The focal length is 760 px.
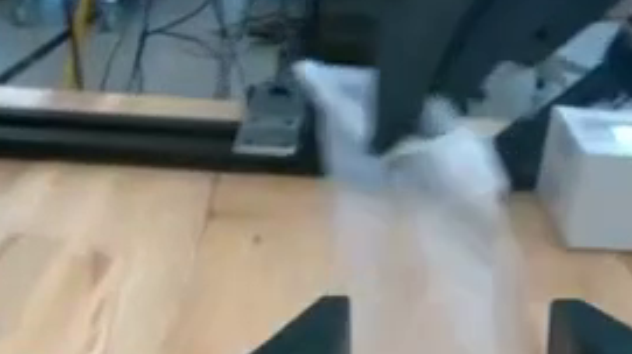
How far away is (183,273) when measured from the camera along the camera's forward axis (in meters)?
0.501

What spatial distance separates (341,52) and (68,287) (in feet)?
1.144

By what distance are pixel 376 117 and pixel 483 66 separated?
33 mm

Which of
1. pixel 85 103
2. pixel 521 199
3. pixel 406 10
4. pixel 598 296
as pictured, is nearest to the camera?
pixel 406 10

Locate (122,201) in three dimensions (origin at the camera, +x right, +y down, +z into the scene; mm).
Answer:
(-146, 19, 593)

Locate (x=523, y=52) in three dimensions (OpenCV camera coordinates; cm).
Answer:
(5.3, -3.2, 19.1)

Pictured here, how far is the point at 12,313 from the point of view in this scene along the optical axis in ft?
1.487

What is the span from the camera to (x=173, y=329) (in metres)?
0.446

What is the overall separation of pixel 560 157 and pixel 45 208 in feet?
1.281

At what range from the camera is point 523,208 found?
0.614m

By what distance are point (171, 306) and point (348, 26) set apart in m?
0.318

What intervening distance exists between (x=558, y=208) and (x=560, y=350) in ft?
1.647

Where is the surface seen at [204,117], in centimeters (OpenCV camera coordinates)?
(-10.4, -5.6, 73.1)

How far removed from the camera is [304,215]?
1.920 feet

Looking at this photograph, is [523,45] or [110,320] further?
[110,320]

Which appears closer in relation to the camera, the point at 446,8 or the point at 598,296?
the point at 446,8

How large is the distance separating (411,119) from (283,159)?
0.475m

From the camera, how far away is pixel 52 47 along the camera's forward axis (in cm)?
372.6

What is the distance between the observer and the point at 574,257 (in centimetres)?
54.2

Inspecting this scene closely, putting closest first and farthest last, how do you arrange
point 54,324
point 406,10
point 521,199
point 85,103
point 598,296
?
point 406,10 < point 54,324 < point 598,296 < point 521,199 < point 85,103

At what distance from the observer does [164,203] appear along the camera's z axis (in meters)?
0.592

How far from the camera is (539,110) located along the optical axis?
639mm

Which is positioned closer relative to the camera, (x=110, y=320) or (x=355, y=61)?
(x=355, y=61)
